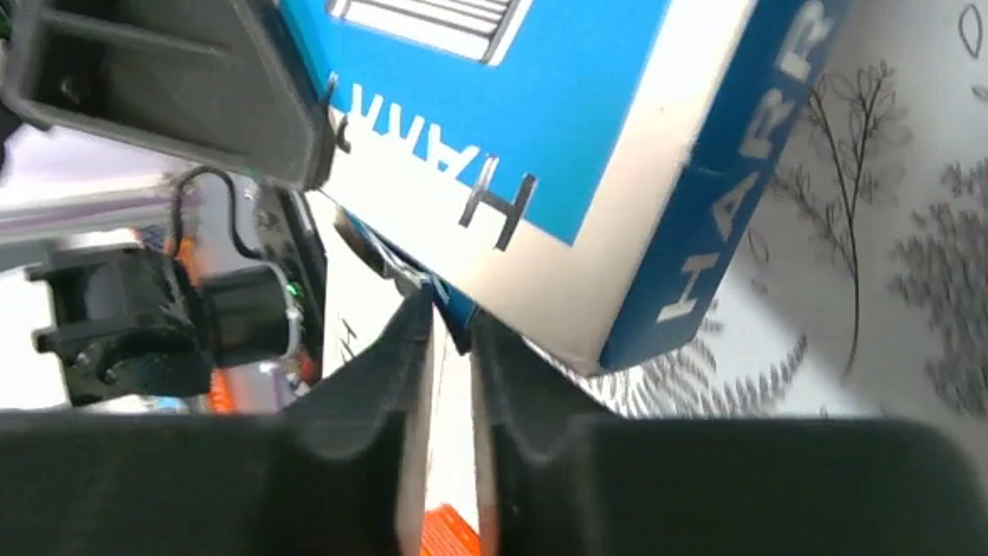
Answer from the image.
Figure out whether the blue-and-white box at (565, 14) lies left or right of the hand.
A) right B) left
A

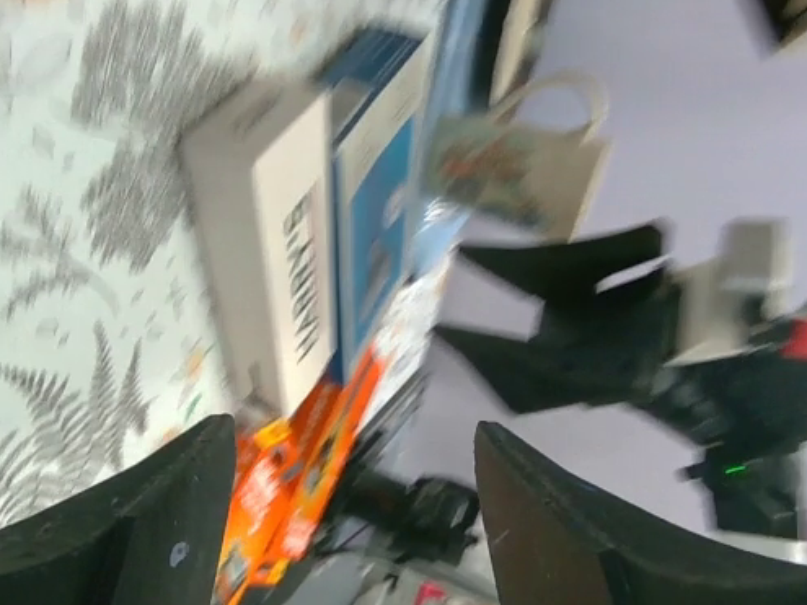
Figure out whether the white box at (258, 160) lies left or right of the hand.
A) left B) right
A

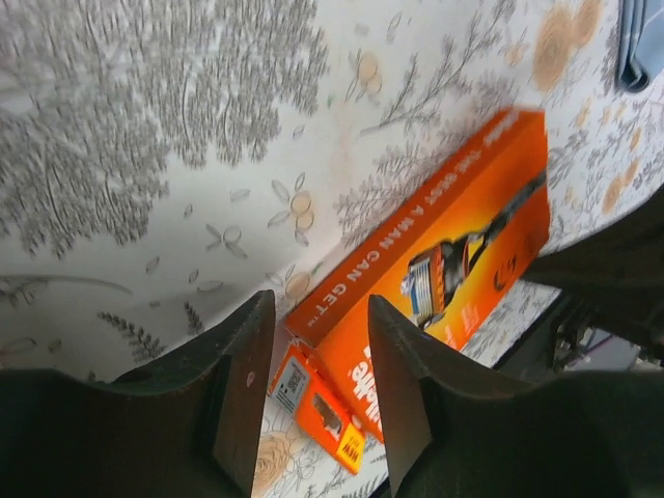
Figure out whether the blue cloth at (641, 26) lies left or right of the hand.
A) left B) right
B

